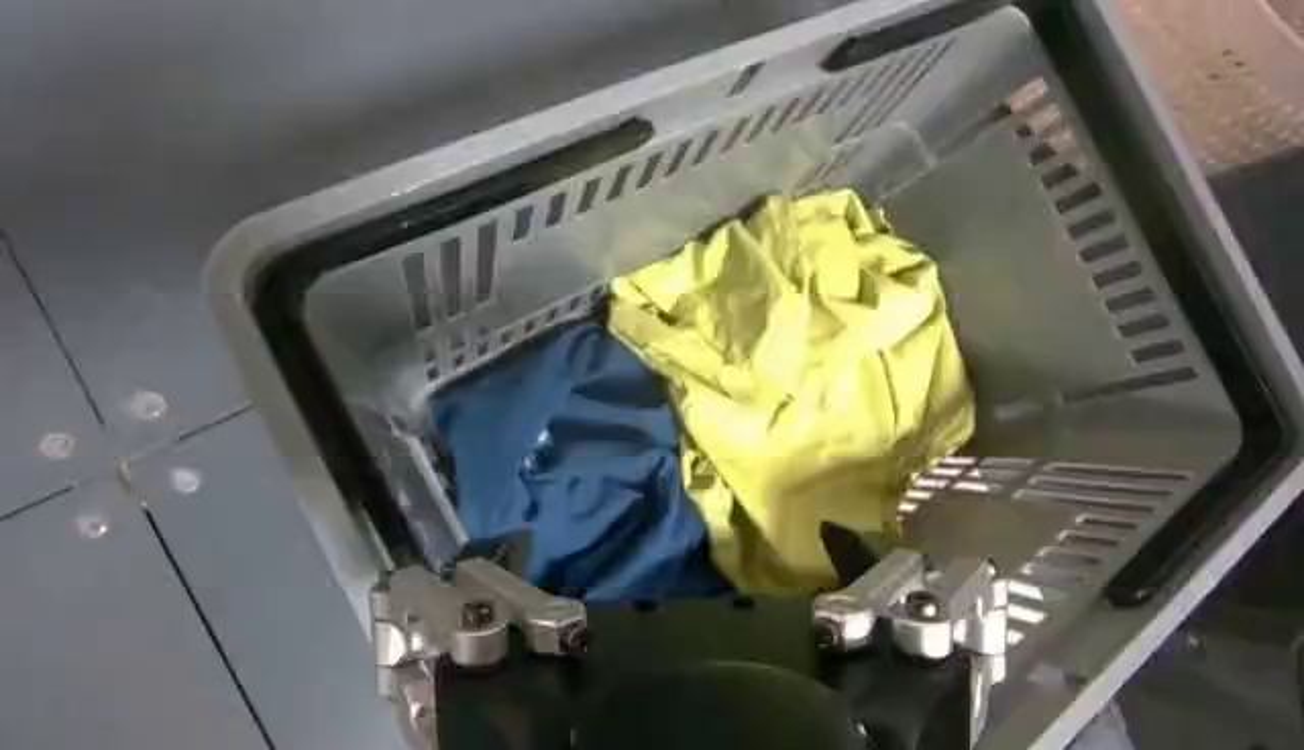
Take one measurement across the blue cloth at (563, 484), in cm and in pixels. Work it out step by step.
True size ≈ 13.0 cm
Opposite edges: (460, 518), (678, 448)
Size in the image = √((678 − 460)² + (518 − 448)²) = 229 px
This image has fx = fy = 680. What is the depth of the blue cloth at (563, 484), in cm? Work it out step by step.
Distance from the camera = focal length × true size / size in the image = 680 × 13.0 / 229 = 38.6 cm
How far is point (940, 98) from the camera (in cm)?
41.5
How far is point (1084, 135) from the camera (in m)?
0.365
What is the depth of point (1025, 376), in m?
0.447
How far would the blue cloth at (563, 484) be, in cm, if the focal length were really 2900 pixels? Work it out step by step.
Distance from the camera = focal length × true size / size in the image = 2900 × 13.0 / 229 = 164.6 cm
